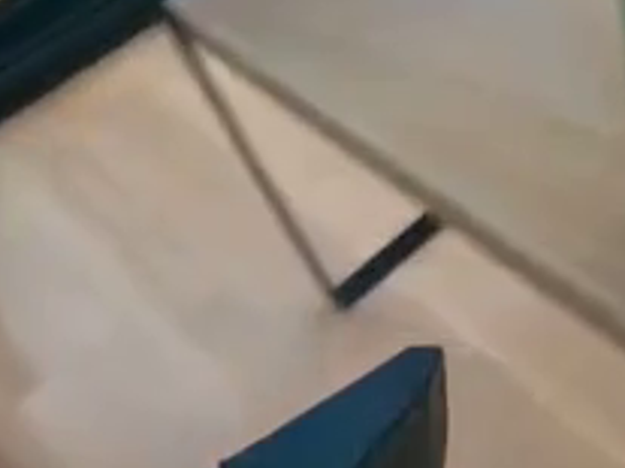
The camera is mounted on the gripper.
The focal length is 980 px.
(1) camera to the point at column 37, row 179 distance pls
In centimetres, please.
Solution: 52.0 centimetres
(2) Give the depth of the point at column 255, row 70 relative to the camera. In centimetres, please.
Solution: 26.9 centimetres
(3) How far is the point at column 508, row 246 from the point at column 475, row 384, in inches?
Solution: 6.4 inches
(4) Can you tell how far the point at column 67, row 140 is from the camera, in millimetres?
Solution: 532 millimetres
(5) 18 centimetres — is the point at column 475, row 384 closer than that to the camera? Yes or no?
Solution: No
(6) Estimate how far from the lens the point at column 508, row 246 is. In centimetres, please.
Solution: 20.0 centimetres
